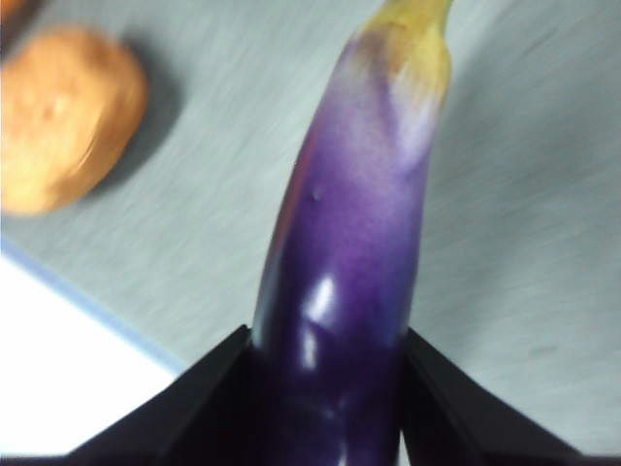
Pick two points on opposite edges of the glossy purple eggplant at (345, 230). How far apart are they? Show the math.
Real span ≈ 3.1 cm
Endpoints: (276, 221), (420, 241)
Span in pixels = sqrt((420 - 276)^2 + (241 - 221)^2) = 145 px
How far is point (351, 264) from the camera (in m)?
0.08
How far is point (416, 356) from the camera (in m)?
0.10
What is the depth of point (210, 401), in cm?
8.2
